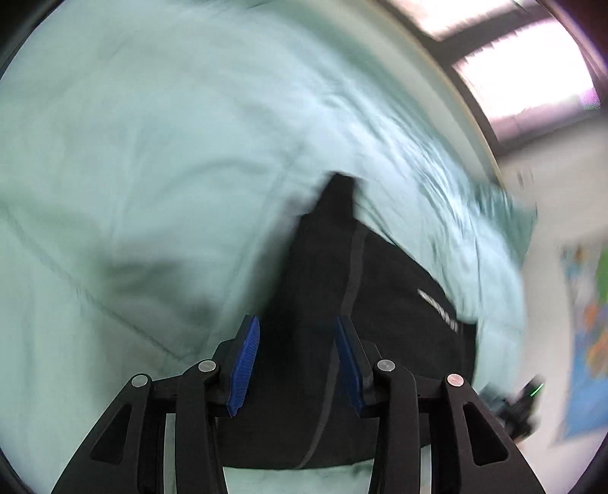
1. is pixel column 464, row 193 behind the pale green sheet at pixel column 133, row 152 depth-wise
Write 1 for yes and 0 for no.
1
